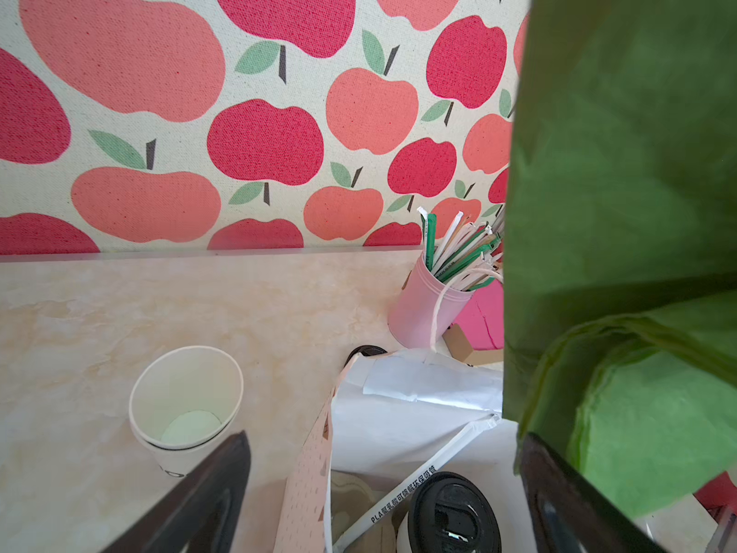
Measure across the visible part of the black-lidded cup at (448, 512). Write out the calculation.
Actual size ≈ 8.1 cm
Endpoints: (407, 512), (493, 512)
Size in pixels = 493 - 407 = 86 px
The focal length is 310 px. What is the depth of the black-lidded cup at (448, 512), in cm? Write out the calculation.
Distance = focal length · actual size / size in pixels = 310 · 8.1 / 86 = 29.2 cm
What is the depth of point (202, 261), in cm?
54.0
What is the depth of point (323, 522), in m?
0.170
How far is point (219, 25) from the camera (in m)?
0.368
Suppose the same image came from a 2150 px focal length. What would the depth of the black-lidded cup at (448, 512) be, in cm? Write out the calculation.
Distance = focal length · actual size / size in pixels = 2150 · 8.1 / 86 = 202.5 cm
